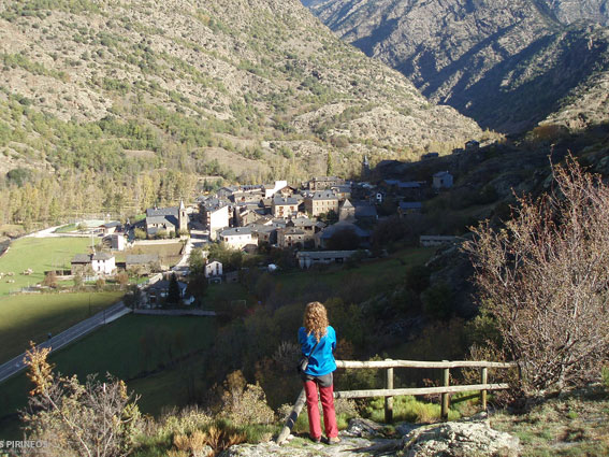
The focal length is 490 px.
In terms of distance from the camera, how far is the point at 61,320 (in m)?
36.1

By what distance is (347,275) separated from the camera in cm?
3420

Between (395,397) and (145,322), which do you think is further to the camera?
(145,322)

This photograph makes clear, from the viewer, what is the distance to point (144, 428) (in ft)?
34.3

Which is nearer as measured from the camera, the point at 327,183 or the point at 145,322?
the point at 145,322

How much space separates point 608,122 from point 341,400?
69267mm

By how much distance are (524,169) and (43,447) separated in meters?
48.3

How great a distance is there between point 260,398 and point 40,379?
784cm

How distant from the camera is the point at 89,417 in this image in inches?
346

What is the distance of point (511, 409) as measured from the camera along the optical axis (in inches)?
266

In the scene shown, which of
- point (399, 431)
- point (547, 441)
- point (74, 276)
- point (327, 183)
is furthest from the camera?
point (327, 183)

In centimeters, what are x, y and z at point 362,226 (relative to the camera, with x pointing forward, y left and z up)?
(5209, -617, 22)

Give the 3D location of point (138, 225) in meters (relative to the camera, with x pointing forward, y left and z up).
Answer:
(69.23, 23.72, 0.45)

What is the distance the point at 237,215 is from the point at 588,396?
61.1m

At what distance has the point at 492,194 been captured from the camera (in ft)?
148

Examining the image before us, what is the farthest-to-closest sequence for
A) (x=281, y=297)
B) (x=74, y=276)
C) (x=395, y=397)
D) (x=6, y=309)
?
(x=74, y=276)
(x=6, y=309)
(x=281, y=297)
(x=395, y=397)

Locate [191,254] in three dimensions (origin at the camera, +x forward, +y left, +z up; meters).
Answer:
(51.18, 11.86, -2.72)

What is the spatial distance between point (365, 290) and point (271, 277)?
12.4 meters

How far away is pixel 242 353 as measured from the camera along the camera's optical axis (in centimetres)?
2288

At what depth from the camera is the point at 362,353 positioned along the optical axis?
1883 centimetres

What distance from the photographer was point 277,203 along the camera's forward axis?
2582 inches

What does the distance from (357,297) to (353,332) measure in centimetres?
818

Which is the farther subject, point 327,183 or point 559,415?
point 327,183
